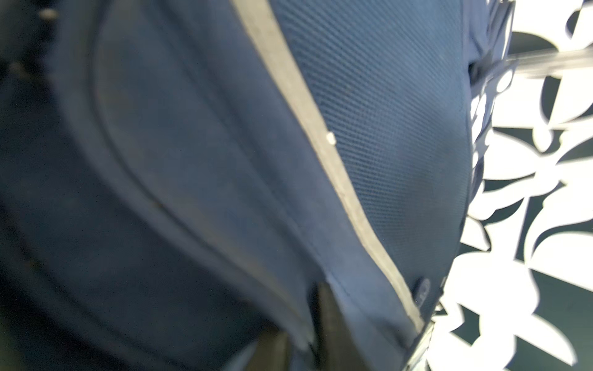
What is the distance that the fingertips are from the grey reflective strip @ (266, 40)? 9.4 cm.
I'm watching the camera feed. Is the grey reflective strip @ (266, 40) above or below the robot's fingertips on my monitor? Above.
